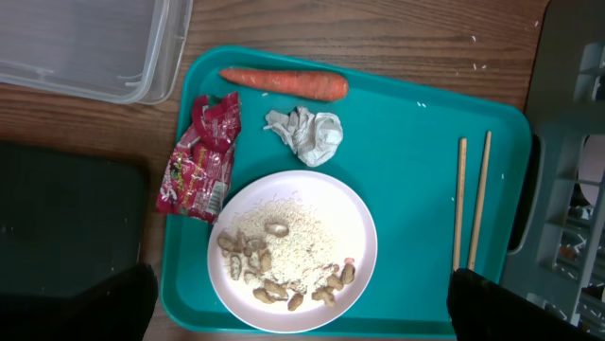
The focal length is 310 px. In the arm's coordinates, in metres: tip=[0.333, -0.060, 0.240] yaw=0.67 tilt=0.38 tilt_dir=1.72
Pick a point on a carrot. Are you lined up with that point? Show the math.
Carrot: pixel (319, 85)
Spot straight below the gripper: (257, 174)
Offset right in the image ≈ 0.061 m
Offset up in the image ≈ 0.092 m
Image right, in the arm's axes = (cos(yaw), sin(yaw)) = (cos(0.67), sin(0.67)) = (0.784, 0.621)
Image up, in the arm's axes = (-sin(yaw), cos(yaw)) = (-0.621, 0.784)
Move = offset right × image right + offset up × image up = 0.061 × (0.784, 0.621) + 0.092 × (-0.621, 0.784) = (-0.009, 0.110) m
Target = tip + move = (0.333, -0.060) + (-0.009, 0.110) = (0.324, 0.050) m
Length of the move = √((-0.009)² + 0.110²) = 0.110 m
Lined up (within 0.02 m)? 0.110 ≥ 0.02, so no
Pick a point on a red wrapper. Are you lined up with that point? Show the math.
Red wrapper: pixel (194, 189)
Spot straight below the gripper: (257, 174)
Offset right in the image ≈ -0.063 m
Offset up in the image ≈ -0.012 m
Image right, in the arm's axes = (cos(yaw), sin(yaw)) = (cos(0.67), sin(0.67)) = (0.784, 0.621)
Image up, in the arm's axes = (-sin(yaw), cos(yaw)) = (-0.621, 0.784)
Move = offset right × image right + offset up × image up = -0.063 × (0.784, 0.621) + (-0.012) × (-0.621, 0.784) = (-0.042, -0.049) m
Target = tip + move = (0.333, -0.060) + (-0.042, -0.049) = (0.291, -0.109) m
Length of the move = √((-0.042)² + (-0.049)²) = 0.065 m
Lined up (within 0.02 m)? 0.065 ≥ 0.02, so no
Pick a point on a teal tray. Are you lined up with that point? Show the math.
Teal tray: pixel (393, 161)
Spot straight below the gripper: (257, 174)
Offset right in the image ≈ 0.158 m
Offset up in the image ≈ 0.013 m
Image right, in the arm's axes = (cos(yaw), sin(yaw)) = (cos(0.67), sin(0.67)) = (0.784, 0.621)
Image up, in the arm's axes = (-sin(yaw), cos(yaw)) = (-0.621, 0.784)
Move = offset right × image right + offset up × image up = 0.158 × (0.784, 0.621) + 0.013 × (-0.621, 0.784) = (0.116, 0.108) m
Target = tip + move = (0.333, -0.060) + (0.116, 0.108) = (0.449, 0.048) m
Length of the move = √(0.116² + 0.108²) = 0.158 m
Lined up (within 0.02 m)? 0.158 ≥ 0.02, so no
